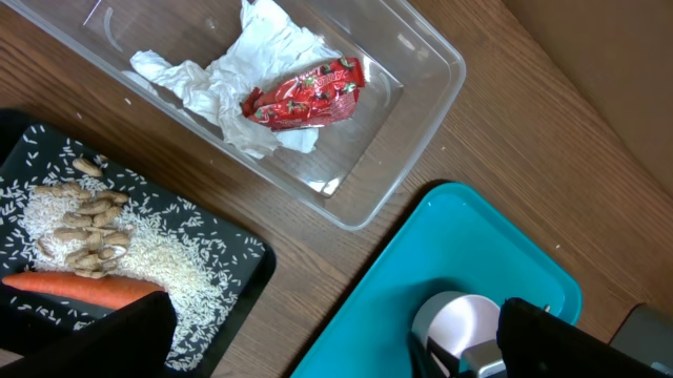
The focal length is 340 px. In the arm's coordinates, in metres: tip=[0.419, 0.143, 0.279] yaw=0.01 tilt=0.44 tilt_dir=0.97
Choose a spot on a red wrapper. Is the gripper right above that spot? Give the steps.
Red wrapper: pixel (311, 101)
Going straight down, the gripper lands at: (267, 195)
Offset right in the image ≈ 0.036 m
Offset up in the image ≈ 0.093 m
Image right, in the arm's axes = (cos(yaw), sin(yaw)) = (cos(0.01), sin(0.01)) = (1.000, 0.010)
Image up, in the arm's axes = (-sin(yaw), cos(yaw)) = (-0.010, 1.000)
Move = offset right × image right + offset up × image up = 0.036 × (1.000, 0.010) + 0.093 × (-0.010, 1.000) = (0.035, 0.093) m
Target = tip + move = (0.419, 0.143) + (0.035, 0.093) = (0.454, 0.236) m
Distance to move = √(0.035² + 0.093²) = 0.099 m
Lined up (within 0.02 m)? 0.099 ≥ 0.02, so no
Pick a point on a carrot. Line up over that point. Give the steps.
Carrot: pixel (110, 292)
Going straight down, the gripper lands at: (267, 195)
Offset right in the image ≈ -0.149 m
Offset up in the image ≈ -0.089 m
Image right, in the arm's axes = (cos(yaw), sin(yaw)) = (cos(0.01), sin(0.01)) = (1.000, 0.010)
Image up, in the arm's axes = (-sin(yaw), cos(yaw)) = (-0.010, 1.000)
Move = offset right × image right + offset up × image up = -0.149 × (1.000, 0.010) + (-0.089) × (-0.010, 1.000) = (-0.148, -0.090) m
Target = tip + move = (0.419, 0.143) + (-0.148, -0.090) = (0.271, 0.053) m
Distance to move = √((-0.148)² + (-0.090)²) = 0.173 m
Lined up already (within 0.02 m)? 0.173 ≥ 0.02, so no
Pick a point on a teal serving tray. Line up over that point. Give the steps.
Teal serving tray: pixel (459, 250)
Going straight down, the gripper lands at: (267, 195)
Offset right in the image ≈ 0.236 m
Offset up in the image ≈ -0.073 m
Image right, in the arm's axes = (cos(yaw), sin(yaw)) = (cos(0.01), sin(0.01)) = (1.000, 0.010)
Image up, in the arm's axes = (-sin(yaw), cos(yaw)) = (-0.010, 1.000)
Move = offset right × image right + offset up × image up = 0.236 × (1.000, 0.010) + (-0.073) × (-0.010, 1.000) = (0.237, -0.071) m
Target = tip + move = (0.419, 0.143) + (0.237, -0.071) = (0.656, 0.072) m
Distance to move = √(0.237² + (-0.071)²) = 0.247 m
Lined up already (within 0.02 m)? 0.247 ≥ 0.02, so no
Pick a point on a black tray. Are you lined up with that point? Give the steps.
Black tray: pixel (45, 141)
Going straight down, the gripper lands at: (267, 195)
Offset right in the image ≈ -0.199 m
Offset up in the image ≈ 0.054 m
Image right, in the arm's axes = (cos(yaw), sin(yaw)) = (cos(0.01), sin(0.01)) = (1.000, 0.010)
Image up, in the arm's axes = (-sin(yaw), cos(yaw)) = (-0.010, 1.000)
Move = offset right × image right + offset up × image up = -0.199 × (1.000, 0.010) + 0.054 × (-0.010, 1.000) = (-0.200, 0.052) m
Target = tip + move = (0.419, 0.143) + (-0.200, 0.052) = (0.219, 0.195) m
Distance to move = √((-0.200)² + 0.052²) = 0.207 m
Lined up (within 0.02 m)? 0.207 ≥ 0.02, so no
